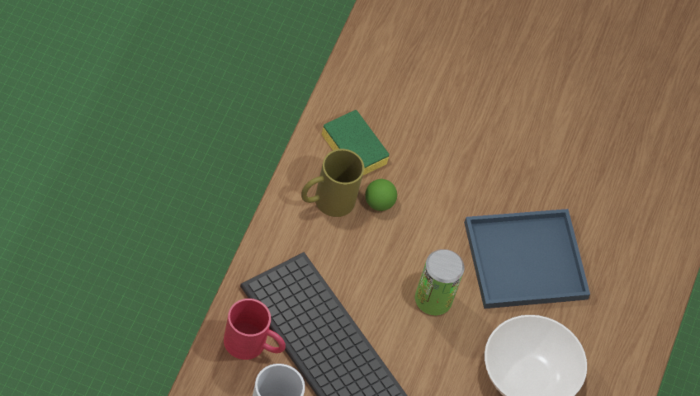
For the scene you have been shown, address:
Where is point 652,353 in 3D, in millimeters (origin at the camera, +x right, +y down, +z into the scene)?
(523, 269, 3932)

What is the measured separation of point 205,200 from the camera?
16.553 ft

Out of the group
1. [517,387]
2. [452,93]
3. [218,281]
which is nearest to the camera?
[517,387]

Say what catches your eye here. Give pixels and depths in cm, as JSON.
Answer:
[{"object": "bowl", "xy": [535, 358], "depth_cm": 389.0}]

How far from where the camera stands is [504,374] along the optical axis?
3.863 meters

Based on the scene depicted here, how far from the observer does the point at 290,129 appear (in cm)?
517.7

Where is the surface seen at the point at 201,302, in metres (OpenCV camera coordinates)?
(-0.322, 0.225, 4.907)

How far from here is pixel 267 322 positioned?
3794 millimetres

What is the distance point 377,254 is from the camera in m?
3.961

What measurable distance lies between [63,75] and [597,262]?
64.29 inches

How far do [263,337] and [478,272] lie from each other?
42.0cm

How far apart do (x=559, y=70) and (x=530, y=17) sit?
127mm

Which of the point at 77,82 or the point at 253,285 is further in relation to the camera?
the point at 77,82

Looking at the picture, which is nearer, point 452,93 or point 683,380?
point 452,93

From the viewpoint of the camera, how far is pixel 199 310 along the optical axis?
489.6cm

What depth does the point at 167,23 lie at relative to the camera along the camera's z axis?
5285 mm

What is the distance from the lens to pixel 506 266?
3980 millimetres

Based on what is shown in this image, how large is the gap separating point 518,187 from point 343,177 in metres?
0.322
